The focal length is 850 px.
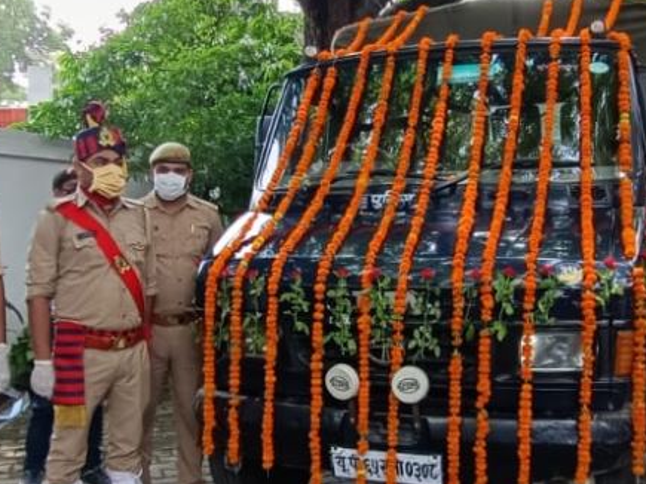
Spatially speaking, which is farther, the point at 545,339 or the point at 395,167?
the point at 395,167

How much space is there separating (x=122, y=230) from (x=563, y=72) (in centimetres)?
234

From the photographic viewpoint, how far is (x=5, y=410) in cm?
687

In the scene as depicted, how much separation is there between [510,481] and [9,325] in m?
5.52

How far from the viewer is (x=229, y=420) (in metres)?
3.61

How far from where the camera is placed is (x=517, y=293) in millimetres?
3234

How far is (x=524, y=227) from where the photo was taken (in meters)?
3.69

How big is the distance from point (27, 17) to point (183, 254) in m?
52.9

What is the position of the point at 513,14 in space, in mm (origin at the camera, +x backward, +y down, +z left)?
(-5432, -1418, -1176)

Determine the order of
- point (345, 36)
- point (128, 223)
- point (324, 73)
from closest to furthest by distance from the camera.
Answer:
point (128, 223)
point (324, 73)
point (345, 36)

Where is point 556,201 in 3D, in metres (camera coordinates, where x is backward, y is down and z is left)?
(-3.94, -0.18, -1.05)

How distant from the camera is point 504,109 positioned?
436 centimetres

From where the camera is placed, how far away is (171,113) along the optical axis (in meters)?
8.28

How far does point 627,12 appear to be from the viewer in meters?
5.50

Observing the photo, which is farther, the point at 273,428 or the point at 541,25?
the point at 541,25

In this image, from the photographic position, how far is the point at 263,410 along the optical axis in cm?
354

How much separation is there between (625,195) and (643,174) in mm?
411

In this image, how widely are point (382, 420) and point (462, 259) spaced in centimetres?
73

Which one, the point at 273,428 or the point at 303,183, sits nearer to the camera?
the point at 273,428

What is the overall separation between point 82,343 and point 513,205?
2043mm

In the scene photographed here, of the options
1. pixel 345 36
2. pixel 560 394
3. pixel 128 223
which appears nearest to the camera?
pixel 560 394

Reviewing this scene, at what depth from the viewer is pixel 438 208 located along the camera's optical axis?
156 inches

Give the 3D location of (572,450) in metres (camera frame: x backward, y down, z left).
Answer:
(-3.22, 0.78, -0.93)
